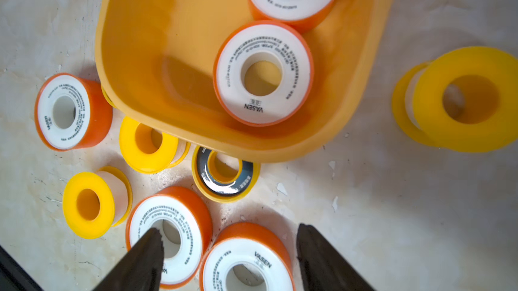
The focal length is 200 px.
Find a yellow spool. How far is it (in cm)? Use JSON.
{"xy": [95, 198], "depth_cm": 19.4}
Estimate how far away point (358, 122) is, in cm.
15.5
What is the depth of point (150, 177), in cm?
20.0
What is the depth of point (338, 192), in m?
0.158
